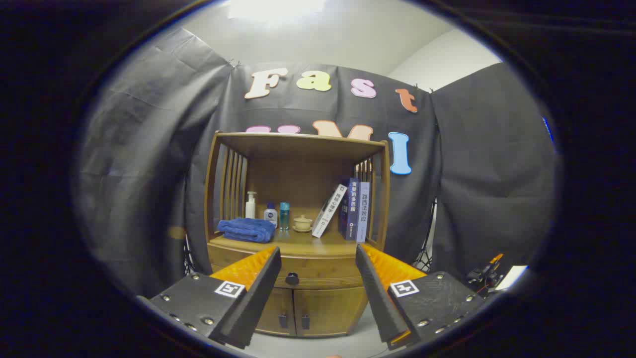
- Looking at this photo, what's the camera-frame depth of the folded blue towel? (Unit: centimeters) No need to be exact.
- Around 46 cm.
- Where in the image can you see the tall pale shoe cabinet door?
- Not in view.
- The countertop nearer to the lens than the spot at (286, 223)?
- Yep.
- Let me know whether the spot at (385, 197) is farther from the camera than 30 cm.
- Yep.
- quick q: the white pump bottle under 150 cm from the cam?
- Yep.
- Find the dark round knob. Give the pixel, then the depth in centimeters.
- (292, 278), 37 cm
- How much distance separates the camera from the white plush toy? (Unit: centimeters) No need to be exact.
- Not in the image.
